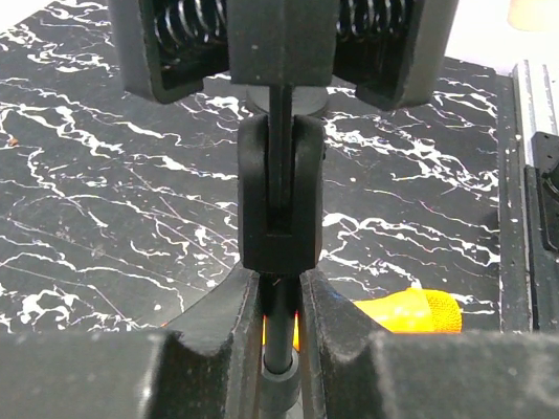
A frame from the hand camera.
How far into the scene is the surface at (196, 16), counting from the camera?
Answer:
~69 mm.
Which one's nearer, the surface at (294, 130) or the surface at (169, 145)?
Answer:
The surface at (294, 130).
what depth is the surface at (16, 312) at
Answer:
~334 mm.
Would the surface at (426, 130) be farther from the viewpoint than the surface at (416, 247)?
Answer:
Yep.
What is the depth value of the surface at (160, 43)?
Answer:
~72 mm.
